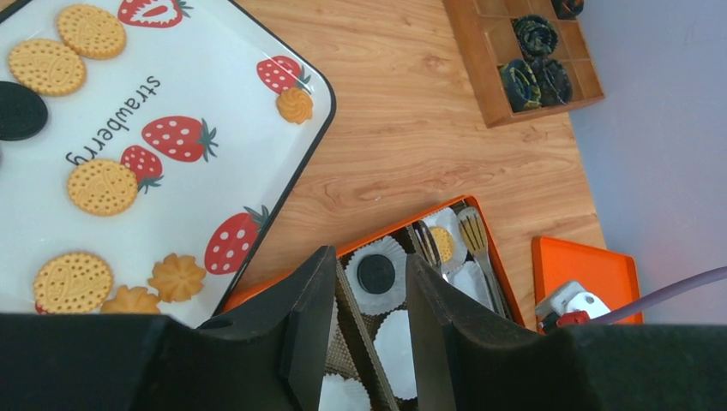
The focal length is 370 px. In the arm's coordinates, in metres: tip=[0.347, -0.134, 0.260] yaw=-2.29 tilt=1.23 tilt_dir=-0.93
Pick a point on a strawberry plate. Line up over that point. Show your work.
Strawberry plate: pixel (225, 53)
Going straight down, the gripper lands at: (238, 291)
Error right in the image ≈ -0.046 m
Error up in the image ≈ 0.244 m
Image right, in the arm's axes = (cos(yaw), sin(yaw)) = (cos(-2.29), sin(-2.29)) = (-0.659, -0.752)
Image up, in the arm's axes = (-sin(yaw), cos(yaw)) = (0.752, -0.659)
Move = error right * image right + error up * image up = -0.046 * (-0.659, -0.752) + 0.244 * (0.752, -0.659) = (0.214, -0.126) m
New position = tip + move = (0.347, -0.134) + (0.214, -0.126) = (0.561, -0.260) m
Distance to move = sqrt(0.214^2 + (-0.126)^2) = 0.248 m
Lined up to begin with (within 0.02 m)? 0.248 >= 0.02, so no
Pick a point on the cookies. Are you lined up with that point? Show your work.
Cookies: pixel (102, 187)
Going straight down, the gripper lands at: (238, 291)
Error right in the image ≈ -0.122 m
Error up in the image ≈ 0.075 m
Image right, in the arm's axes = (cos(yaw), sin(yaw)) = (cos(-2.29), sin(-2.29)) = (-0.659, -0.752)
Image up, in the arm's axes = (-sin(yaw), cos(yaw)) = (0.752, -0.659)
Move = error right * image right + error up * image up = -0.122 * (-0.659, -0.752) + 0.075 * (0.752, -0.659) = (0.137, 0.042) m
New position = tip + move = (0.347, -0.134) + (0.137, 0.042) = (0.484, -0.092) m
Distance to move = sqrt(0.137^2 + 0.042^2) = 0.143 m
Lined up (within 0.02 m)? 0.143 >= 0.02, so no
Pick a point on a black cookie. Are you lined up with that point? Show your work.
Black cookie: pixel (376, 272)
Going straight down, the gripper lands at: (238, 291)
Error right in the image ≈ 0.147 m
Error up in the image ≈ 0.029 m
Image right, in the arm's axes = (cos(yaw), sin(yaw)) = (cos(-2.29), sin(-2.29)) = (-0.659, -0.752)
Image up, in the arm's axes = (-sin(yaw), cos(yaw)) = (0.752, -0.659)
Move = error right * image right + error up * image up = 0.147 * (-0.659, -0.752) + 0.029 * (0.752, -0.659) = (-0.075, -0.130) m
New position = tip + move = (0.347, -0.134) + (-0.075, -0.130) = (0.272, -0.264) m
Distance to move = sqrt((-0.075)^2 + (-0.130)^2) = 0.150 m
Lined up (within 0.02 m)? 0.150 >= 0.02, so no
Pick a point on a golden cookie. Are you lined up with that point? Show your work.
Golden cookie: pixel (441, 244)
Going straight down, the gripper lands at: (238, 291)
Error right in the image ≈ 0.242 m
Error up in the image ≈ 0.074 m
Image right, in the arm's axes = (cos(yaw), sin(yaw)) = (cos(-2.29), sin(-2.29)) = (-0.659, -0.752)
Image up, in the arm's axes = (-sin(yaw), cos(yaw)) = (0.752, -0.659)
Move = error right * image right + error up * image up = 0.242 * (-0.659, -0.752) + 0.074 * (0.752, -0.659) = (-0.104, -0.231) m
New position = tip + move = (0.347, -0.134) + (-0.104, -0.231) = (0.243, -0.365) m
Distance to move = sqrt((-0.104)^2 + (-0.231)^2) = 0.253 m
Lined up (within 0.02 m)? 0.253 >= 0.02, so no
